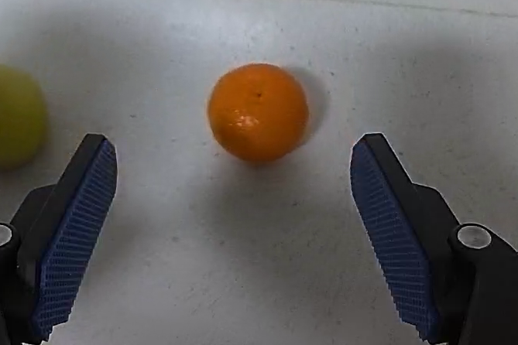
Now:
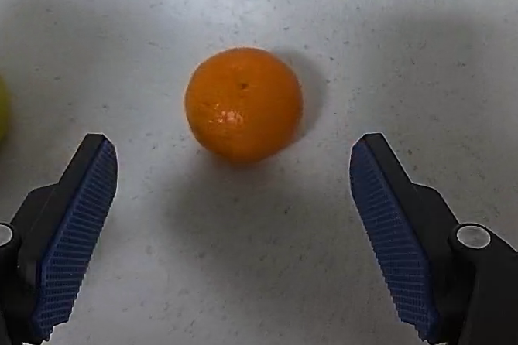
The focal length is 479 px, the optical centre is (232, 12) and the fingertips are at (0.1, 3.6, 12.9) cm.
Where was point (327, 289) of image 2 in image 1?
[332, 287]
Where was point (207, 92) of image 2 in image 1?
[227, 100]
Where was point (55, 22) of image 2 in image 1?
[84, 41]
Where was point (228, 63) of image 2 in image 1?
[244, 76]
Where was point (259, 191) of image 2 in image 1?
[271, 188]
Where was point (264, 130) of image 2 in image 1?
[276, 134]
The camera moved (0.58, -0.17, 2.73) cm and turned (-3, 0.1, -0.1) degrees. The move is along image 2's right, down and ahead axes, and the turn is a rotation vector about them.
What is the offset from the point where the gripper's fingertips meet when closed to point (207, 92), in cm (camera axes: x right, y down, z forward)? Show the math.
Match in image 1: (227, 100)
Lens distortion: small
Corrected for the turn = (227, 100) rotated by (3, -0.1, 0.1) degrees = (226, 74)
Disparity in x = 226 - 207 = 19 px
Pixels from centre = 226 - 232 = -6 px
Depth = (focal length * move right - pixels from centre * move ahead) / disparity = (479 * 0.58 - (-6) * 2.73) / 19 = (277.82 - (-16.38)) / 19 = 294.2 / 19 = 15.5 cm
Right of the camera = (x - centre x) * depth / focal length = (207 - 232) * 15.5 / 479 = -0.8 cm
Down from the camera = (y - centre y) * depth / focal length = (92 - 12) * 15.5 / 479 = 2.6 cm
From the fingertips = (right, down, depth) - fingertips = (-0.8, 2.6, 15.5) - (0.1, 3.6, 12.9) = (-0.9, -1.0, 2.6) cm
Between the fingers? no
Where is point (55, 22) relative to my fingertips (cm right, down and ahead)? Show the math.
Match in image 1: (84, 41)
Lens distortion: too large to triangulate
Depth by eye: about 22.0 cm
Right of the camera: about -8.6 cm
Down from the camera: about 0.4 cm
From the fingertips = (right, down, depth) - fingertips = (-8.6, 0.4, 22.0) - (0.1, 3.6, 12.9) = (-8.7, -3.2, 9.1) cm
Between the fingers? no
